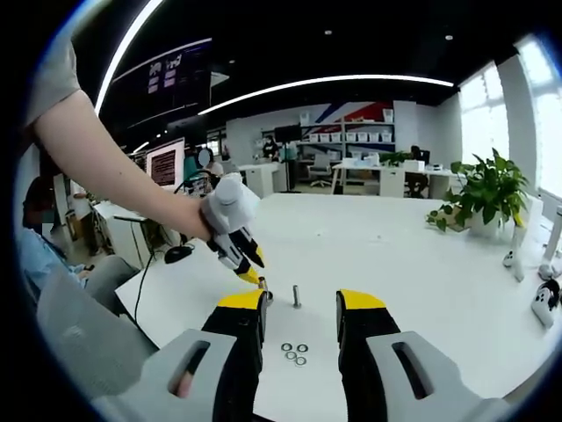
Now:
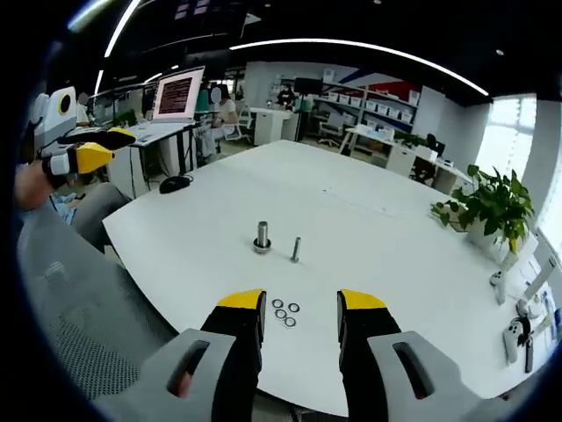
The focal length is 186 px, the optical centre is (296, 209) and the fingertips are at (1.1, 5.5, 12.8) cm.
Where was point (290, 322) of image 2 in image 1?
[300, 361]
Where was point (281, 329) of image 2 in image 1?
[291, 368]
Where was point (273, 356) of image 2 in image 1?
[283, 392]
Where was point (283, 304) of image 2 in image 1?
[292, 347]
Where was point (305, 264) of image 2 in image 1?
[307, 307]
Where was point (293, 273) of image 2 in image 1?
[298, 318]
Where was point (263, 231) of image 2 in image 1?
[263, 285]
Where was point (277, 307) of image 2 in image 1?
[286, 350]
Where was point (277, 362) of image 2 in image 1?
[286, 397]
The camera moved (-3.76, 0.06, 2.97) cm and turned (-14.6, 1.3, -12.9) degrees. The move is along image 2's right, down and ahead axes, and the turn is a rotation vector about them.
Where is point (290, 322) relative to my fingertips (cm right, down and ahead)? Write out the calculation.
In image 1: (300, 361)
Lens distortion: too large to triangulate
Depth by eye: about 25.0 cm
Right of the camera: about -1.0 cm
Down from the camera: about 17.6 cm
From the fingertips = (right, down, depth) - fingertips = (-1.0, 17.6, 25.0) - (1.1, 5.5, 12.8) = (-2.1, 12.1, 12.2) cm
Between the fingers? no
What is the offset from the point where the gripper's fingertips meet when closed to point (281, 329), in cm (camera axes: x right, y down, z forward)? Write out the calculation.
In image 1: (291, 368)
Lens distortion: too large to triangulate
Depth by eye: about 23.8 cm
Right of the camera: about -2.4 cm
Down from the camera: about 18.1 cm
From the fingertips = (right, down, depth) - fingertips = (-2.4, 18.1, 23.8) - (1.1, 5.5, 12.8) = (-3.5, 12.6, 11.0) cm
Between the fingers? no
